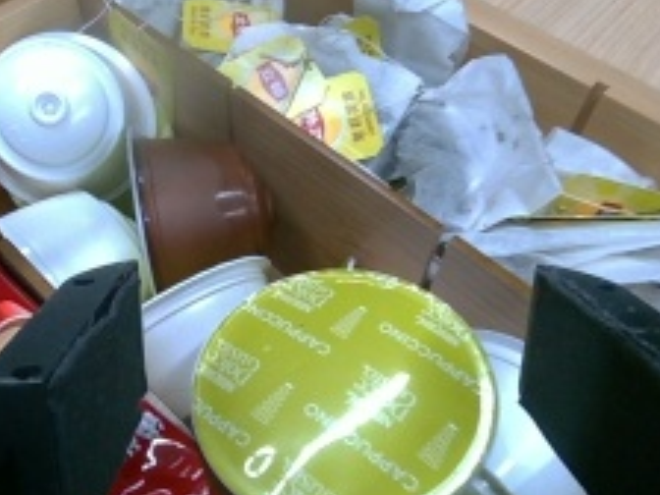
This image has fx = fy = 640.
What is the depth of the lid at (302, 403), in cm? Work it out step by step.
Real span ~ 5.1 cm
Edge pixels: (195, 403), (493, 403)
Apparent span = 493 - 195 = 298 px
Depth = focal length * real span / apparent span = 640 * 5.1 / 298 = 11.0 cm
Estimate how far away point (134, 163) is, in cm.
15.5
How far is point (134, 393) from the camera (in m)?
0.087
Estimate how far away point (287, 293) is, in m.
0.125
